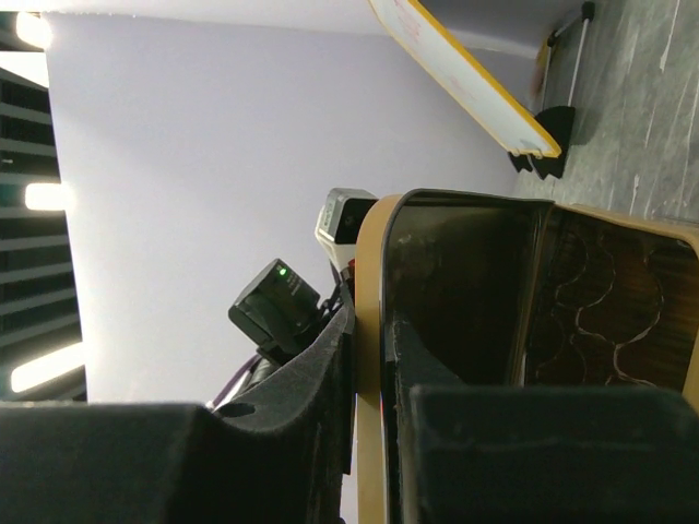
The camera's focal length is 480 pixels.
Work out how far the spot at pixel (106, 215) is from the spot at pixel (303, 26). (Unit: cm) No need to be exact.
52
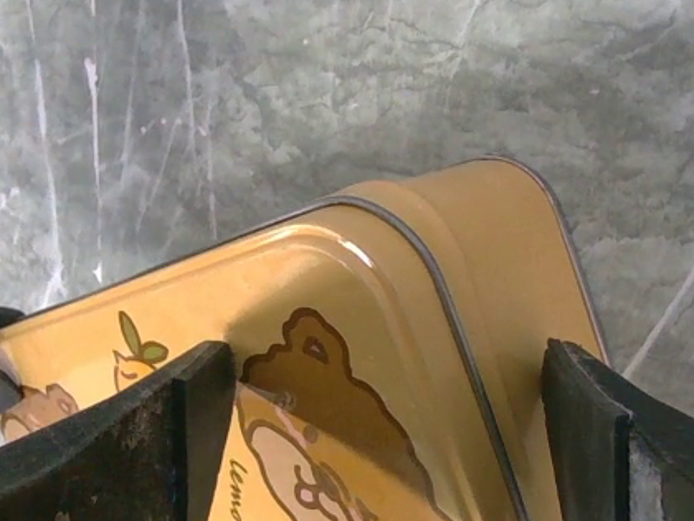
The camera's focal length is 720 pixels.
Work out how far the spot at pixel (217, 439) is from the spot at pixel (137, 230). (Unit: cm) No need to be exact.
16
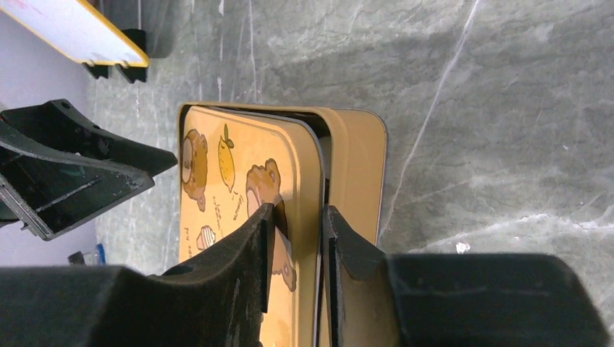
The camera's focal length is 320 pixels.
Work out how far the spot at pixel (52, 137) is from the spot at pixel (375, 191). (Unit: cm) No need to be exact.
29
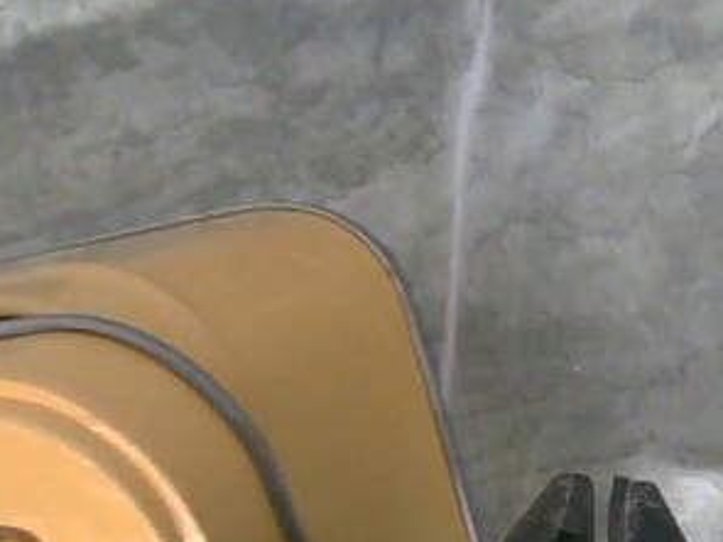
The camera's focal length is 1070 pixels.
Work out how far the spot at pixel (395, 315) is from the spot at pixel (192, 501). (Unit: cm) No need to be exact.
6
